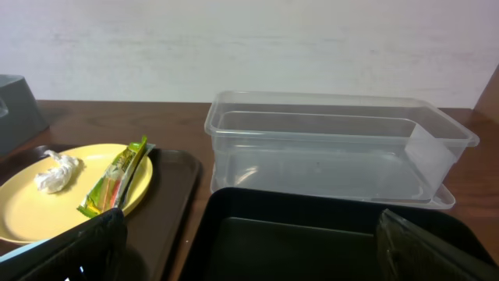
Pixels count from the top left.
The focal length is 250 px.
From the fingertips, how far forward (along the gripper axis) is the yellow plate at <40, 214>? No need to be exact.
Roughly 16 cm ahead of the tips.
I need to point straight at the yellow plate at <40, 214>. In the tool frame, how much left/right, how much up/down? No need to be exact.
Move 25 cm to the left and 14 cm down.
